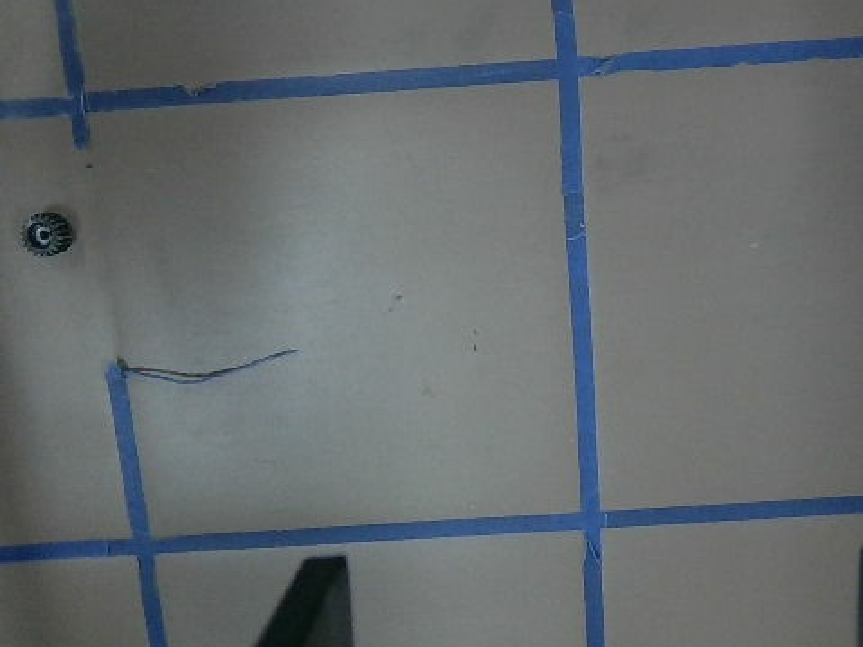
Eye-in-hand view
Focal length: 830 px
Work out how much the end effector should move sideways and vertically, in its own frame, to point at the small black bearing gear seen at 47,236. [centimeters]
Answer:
26.3 centimeters left, then 5.0 centimeters up.
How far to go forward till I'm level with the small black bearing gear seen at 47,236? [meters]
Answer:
Around 0.272 meters.
